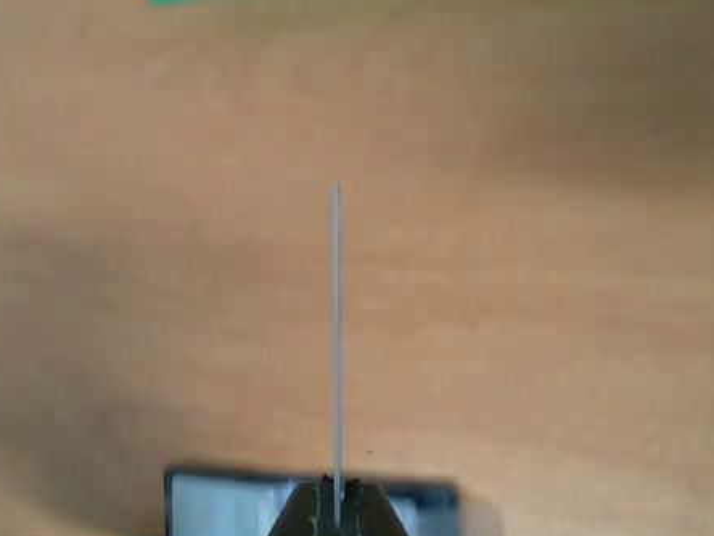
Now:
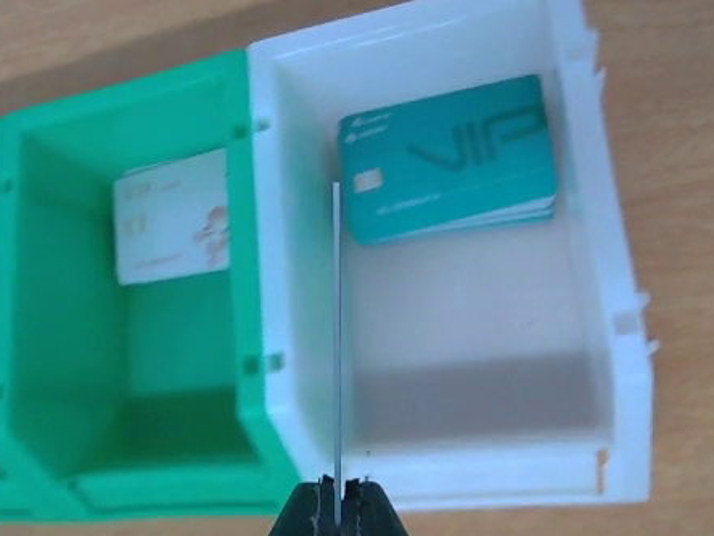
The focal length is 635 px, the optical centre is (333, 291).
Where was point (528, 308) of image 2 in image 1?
out of view
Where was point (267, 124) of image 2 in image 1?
out of view
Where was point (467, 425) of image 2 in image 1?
out of view
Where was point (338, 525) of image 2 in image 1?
on the gripper
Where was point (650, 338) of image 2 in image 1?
out of view
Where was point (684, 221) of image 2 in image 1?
out of view
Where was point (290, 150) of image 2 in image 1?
out of view
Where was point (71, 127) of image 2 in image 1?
out of view
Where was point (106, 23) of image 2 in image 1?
out of view
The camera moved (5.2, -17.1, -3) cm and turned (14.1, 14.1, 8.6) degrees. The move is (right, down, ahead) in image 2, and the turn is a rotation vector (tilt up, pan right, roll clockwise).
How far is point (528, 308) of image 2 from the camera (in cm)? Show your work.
In image 1: out of view, so can't triangulate
Depth by eye ≈ 26.8 cm
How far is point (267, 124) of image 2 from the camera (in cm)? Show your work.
In image 1: out of view, so can't triangulate
Depth by eye ≈ 23.5 cm
